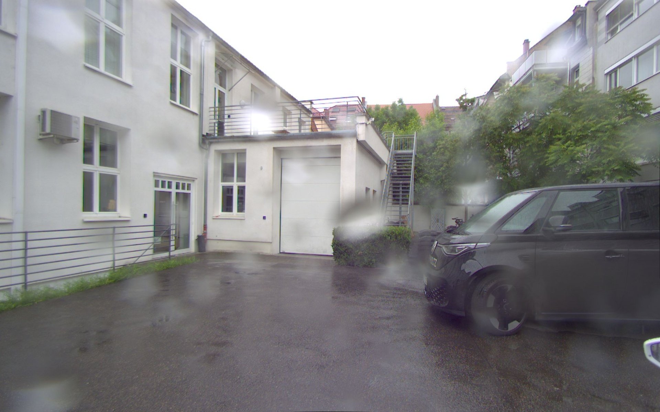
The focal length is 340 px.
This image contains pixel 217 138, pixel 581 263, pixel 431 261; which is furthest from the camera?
pixel 217 138

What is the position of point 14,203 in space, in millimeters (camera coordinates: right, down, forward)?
(-6380, -92, 6788)

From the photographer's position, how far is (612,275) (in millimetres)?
4024

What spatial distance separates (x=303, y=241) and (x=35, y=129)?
25.5 feet

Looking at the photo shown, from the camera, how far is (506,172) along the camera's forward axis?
1783 centimetres

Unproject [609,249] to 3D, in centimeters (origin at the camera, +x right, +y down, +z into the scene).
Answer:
(330, 47, 403)

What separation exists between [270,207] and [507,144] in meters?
13.1

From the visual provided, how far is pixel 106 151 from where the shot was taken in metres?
10.4

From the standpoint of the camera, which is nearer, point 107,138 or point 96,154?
point 107,138

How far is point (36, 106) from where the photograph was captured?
7.18 meters

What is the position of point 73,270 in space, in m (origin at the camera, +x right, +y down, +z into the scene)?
(-6.16, 1.42, 8.04)

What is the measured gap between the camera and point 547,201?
4.29 m

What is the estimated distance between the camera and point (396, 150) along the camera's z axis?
18.6 m

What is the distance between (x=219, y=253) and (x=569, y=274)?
10.7 meters

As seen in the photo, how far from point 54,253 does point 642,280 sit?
10494 mm

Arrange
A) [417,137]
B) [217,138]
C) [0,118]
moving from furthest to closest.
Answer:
[417,137] > [217,138] > [0,118]

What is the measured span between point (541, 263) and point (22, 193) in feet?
31.0

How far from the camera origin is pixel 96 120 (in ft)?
29.1

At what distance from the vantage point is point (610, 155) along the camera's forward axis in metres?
12.0

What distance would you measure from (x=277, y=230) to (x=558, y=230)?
954cm

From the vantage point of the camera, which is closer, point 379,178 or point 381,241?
point 381,241

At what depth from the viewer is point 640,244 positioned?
3945mm

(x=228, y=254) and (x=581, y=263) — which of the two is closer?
(x=581, y=263)
